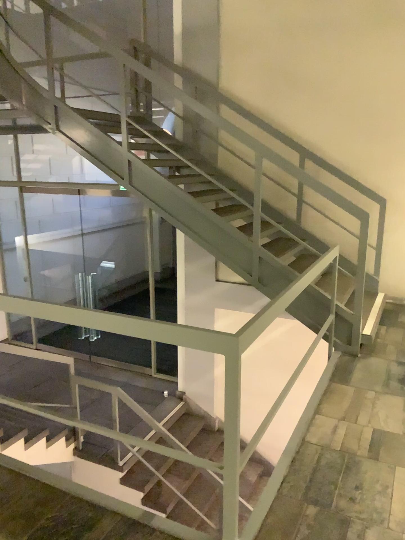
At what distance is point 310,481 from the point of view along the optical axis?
7.06 ft

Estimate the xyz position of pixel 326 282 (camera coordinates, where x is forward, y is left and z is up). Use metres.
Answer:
(3.50, -0.98, -0.15)

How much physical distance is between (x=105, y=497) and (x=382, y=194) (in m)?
3.90

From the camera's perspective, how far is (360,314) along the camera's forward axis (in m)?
4.03

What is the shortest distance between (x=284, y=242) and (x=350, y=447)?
2364 mm

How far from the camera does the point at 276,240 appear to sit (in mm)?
4492

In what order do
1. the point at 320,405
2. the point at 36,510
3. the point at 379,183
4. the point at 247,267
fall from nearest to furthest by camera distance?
the point at 36,510
the point at 320,405
the point at 247,267
the point at 379,183

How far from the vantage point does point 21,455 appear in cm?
238

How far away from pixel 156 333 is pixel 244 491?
2.50ft

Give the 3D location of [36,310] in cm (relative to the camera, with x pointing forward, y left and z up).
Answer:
(209, 77, -22)

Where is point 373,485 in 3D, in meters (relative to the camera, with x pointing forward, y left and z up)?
(2.12, -0.81, -1.05)

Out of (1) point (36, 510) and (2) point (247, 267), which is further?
(2) point (247, 267)

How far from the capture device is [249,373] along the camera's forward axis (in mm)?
2455

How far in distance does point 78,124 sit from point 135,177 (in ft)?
2.79

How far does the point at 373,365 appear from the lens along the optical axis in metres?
3.34

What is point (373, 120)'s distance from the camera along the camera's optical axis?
4.64 metres

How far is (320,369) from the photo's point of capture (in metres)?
2.87

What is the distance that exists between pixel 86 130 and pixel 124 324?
3051mm

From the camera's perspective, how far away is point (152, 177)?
13.5 feet

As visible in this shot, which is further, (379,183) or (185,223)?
(379,183)

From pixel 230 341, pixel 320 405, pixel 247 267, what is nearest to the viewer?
pixel 230 341

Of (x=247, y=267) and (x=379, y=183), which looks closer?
(x=247, y=267)

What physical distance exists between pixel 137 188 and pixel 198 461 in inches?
113
